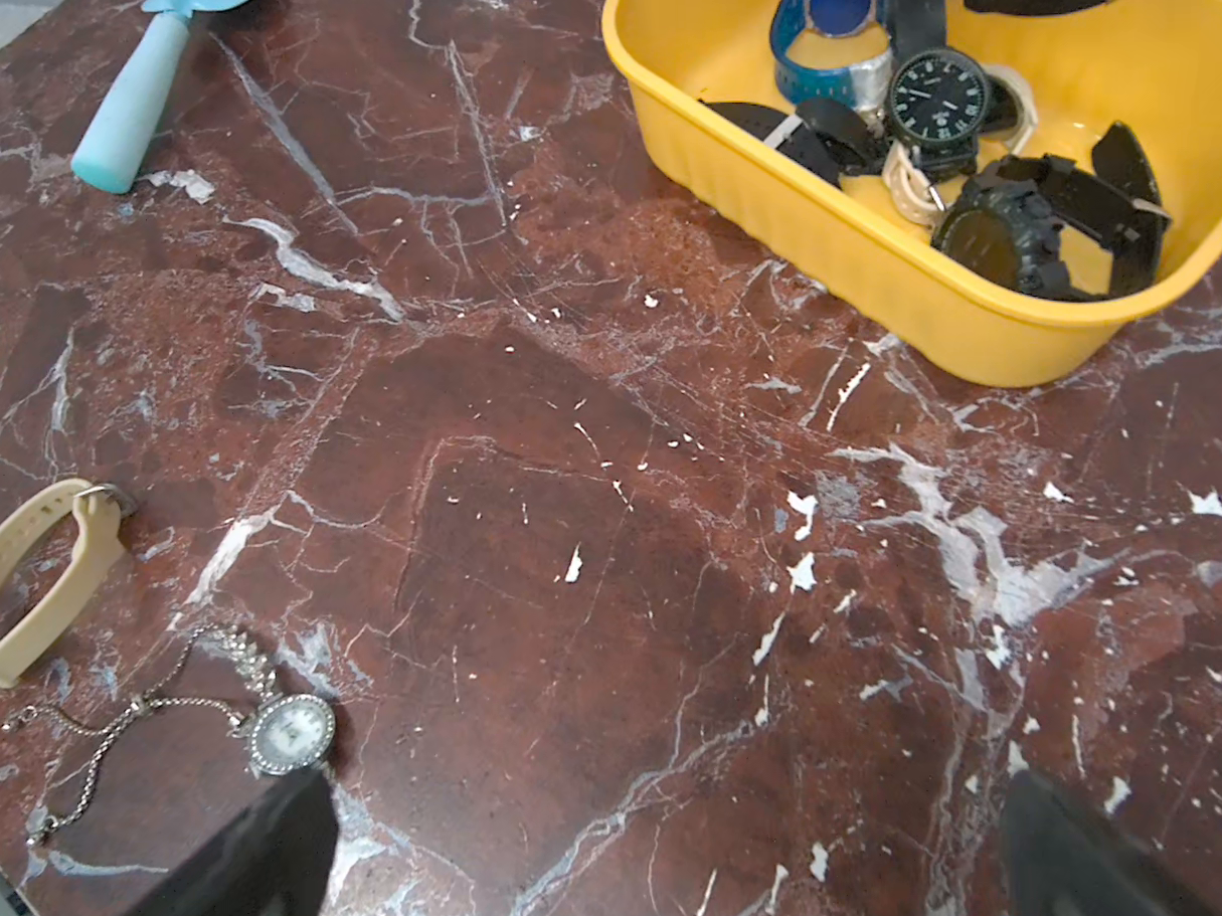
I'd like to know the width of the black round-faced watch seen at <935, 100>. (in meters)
approximately 0.039 metres
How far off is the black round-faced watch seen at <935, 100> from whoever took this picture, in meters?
approximately 0.275 metres
